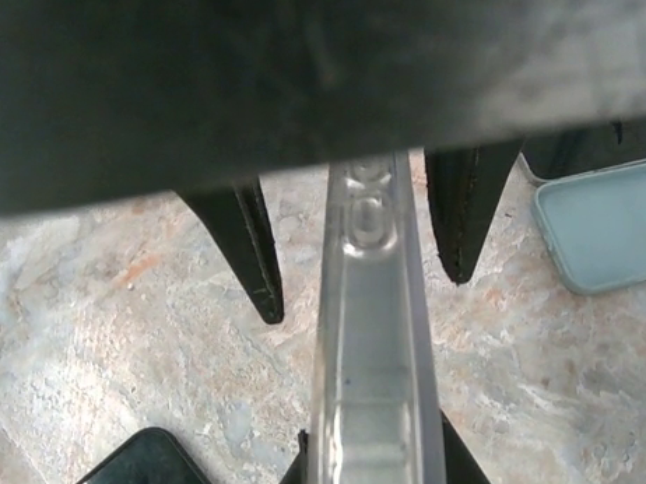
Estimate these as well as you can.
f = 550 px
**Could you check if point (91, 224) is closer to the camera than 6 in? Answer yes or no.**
no

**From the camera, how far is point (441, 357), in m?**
0.295 m

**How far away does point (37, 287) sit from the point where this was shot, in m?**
0.327 m

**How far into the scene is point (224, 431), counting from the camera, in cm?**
28.4 cm

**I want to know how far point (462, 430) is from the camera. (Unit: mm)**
278 mm

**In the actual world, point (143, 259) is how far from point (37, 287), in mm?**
60 mm

